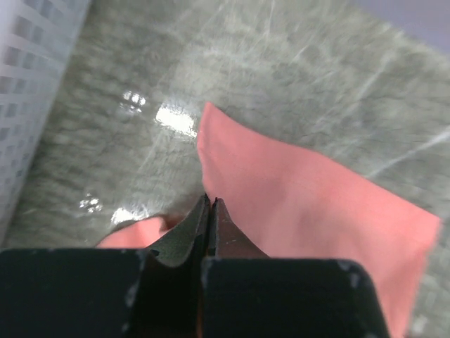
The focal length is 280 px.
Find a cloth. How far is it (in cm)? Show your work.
Location: (296, 202)
Edges: (201, 161), (419, 279)
Size in the image = √((419 − 201)² + (279 − 161)²) = 248 px
Real size ≈ 17.9 cm
Distance from the camera = focal length × real size ÷ size in the image = 280 × 17.9 ÷ 248 = 20.2 cm
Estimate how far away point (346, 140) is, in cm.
18.2
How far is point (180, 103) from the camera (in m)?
0.174
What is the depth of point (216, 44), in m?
0.169
